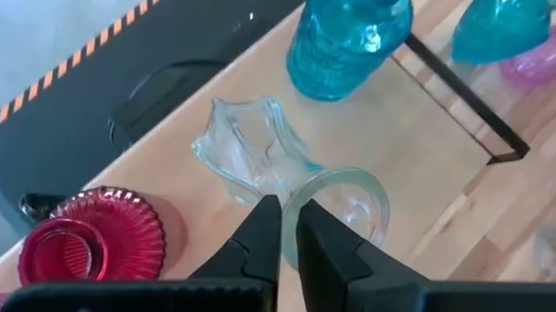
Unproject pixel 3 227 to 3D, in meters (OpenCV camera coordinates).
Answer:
(-0.929, 0.244, 1.103)

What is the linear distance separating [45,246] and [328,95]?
0.20 metres

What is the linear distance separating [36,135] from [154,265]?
126.9 centimetres

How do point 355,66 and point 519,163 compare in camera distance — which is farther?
point 519,163

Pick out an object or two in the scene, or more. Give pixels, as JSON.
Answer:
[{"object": "clear vase", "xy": [249, 150]}]

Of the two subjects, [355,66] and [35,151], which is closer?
[355,66]

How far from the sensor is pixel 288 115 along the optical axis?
267mm

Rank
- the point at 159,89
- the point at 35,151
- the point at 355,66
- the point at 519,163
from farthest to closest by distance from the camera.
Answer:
the point at 35,151 > the point at 159,89 > the point at 519,163 > the point at 355,66

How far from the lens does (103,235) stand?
12.4 centimetres

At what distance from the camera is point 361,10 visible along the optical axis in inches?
7.07

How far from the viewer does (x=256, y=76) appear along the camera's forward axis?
26.9cm

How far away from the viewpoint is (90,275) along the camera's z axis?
4.59 inches

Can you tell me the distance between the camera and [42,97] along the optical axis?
117.1 centimetres

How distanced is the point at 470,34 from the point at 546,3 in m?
0.07

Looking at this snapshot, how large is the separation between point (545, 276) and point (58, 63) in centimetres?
146.5

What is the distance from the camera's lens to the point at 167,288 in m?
0.03

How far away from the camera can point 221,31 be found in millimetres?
1291

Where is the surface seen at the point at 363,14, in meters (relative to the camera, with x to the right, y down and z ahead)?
(0.045, -0.074, 0.181)
